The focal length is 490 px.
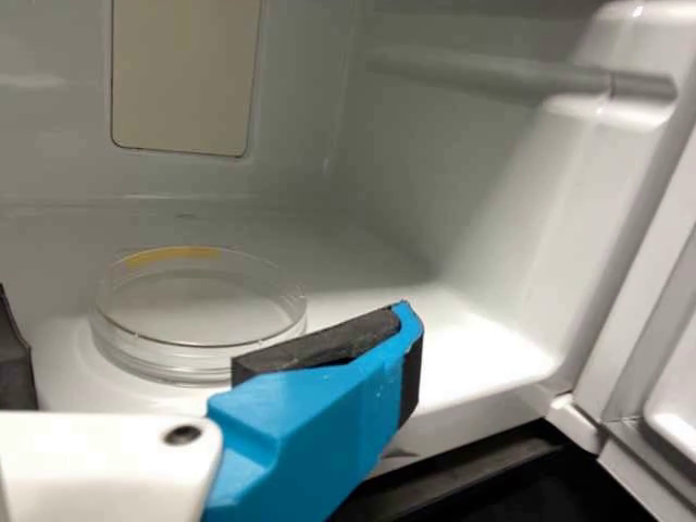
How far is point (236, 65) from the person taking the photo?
0.371 metres

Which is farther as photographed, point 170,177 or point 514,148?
point 170,177

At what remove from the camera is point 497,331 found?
277 mm

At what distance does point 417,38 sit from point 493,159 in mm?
111

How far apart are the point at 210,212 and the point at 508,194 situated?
224 millimetres

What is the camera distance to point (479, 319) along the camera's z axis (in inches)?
11.36

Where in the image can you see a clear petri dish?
(196, 311)

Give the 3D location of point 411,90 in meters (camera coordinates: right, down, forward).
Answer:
(0.047, -0.115, 0.339)

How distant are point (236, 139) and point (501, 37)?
8.41 inches

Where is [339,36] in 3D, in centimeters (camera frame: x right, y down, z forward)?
(-0.4, -17.5, 39.1)

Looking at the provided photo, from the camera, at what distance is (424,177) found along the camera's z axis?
33.1 cm

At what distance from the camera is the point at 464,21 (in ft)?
0.961

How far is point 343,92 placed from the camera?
0.411m

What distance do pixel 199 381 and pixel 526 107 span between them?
209 millimetres

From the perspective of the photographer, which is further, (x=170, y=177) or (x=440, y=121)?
(x=170, y=177)

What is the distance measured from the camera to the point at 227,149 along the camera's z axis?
15.46 inches

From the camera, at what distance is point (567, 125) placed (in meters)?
0.239

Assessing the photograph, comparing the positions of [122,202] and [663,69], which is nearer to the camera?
[663,69]
